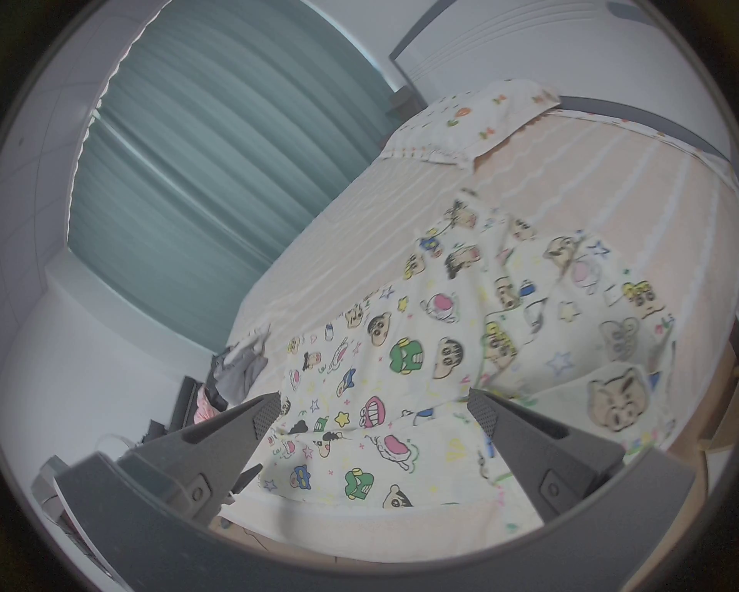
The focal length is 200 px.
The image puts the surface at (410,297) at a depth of 0.299 m.
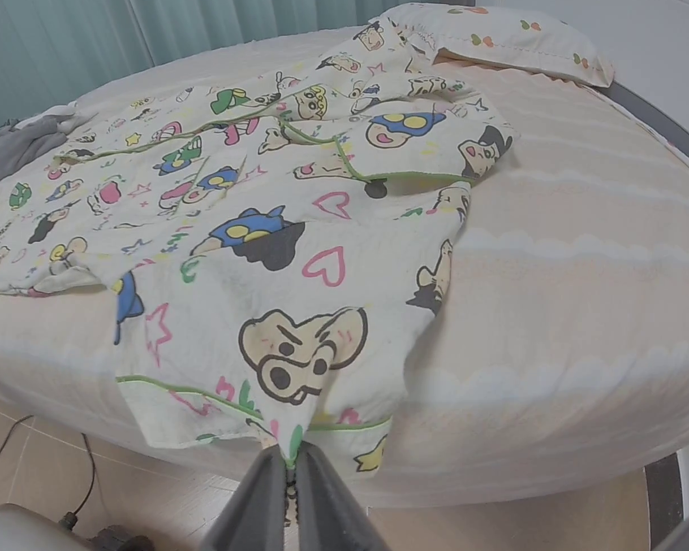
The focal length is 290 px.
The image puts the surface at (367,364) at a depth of 0.100 m.
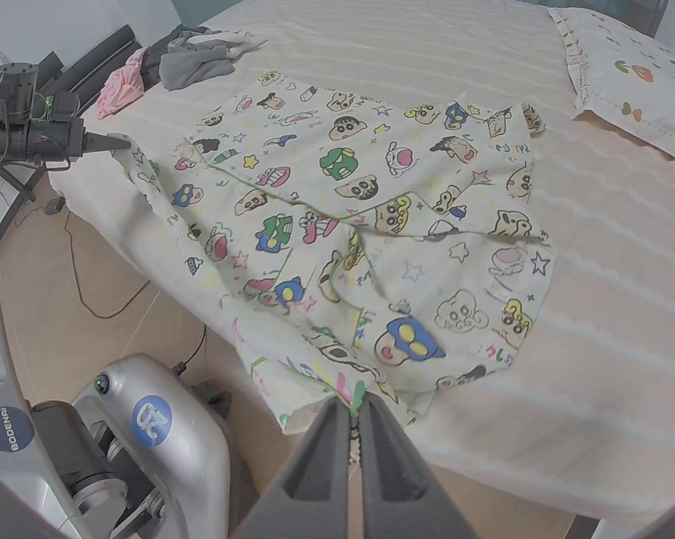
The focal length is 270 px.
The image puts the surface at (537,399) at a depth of 0.198 m.
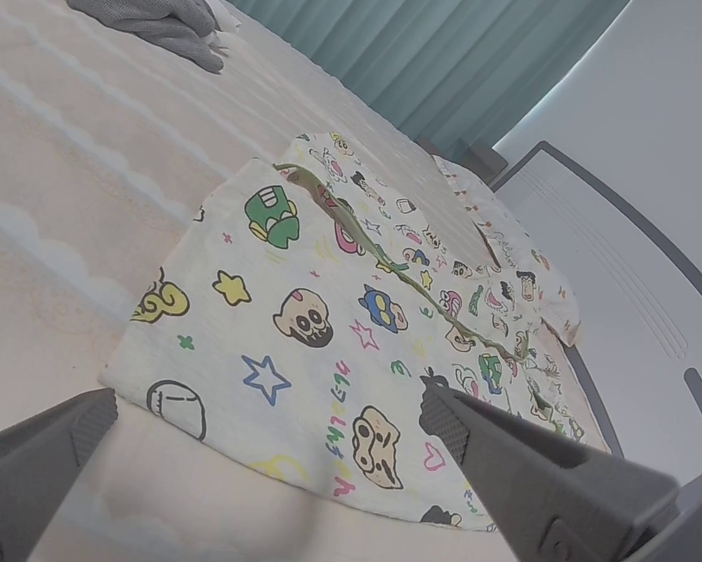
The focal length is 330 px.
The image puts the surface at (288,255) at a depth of 0.228 m.
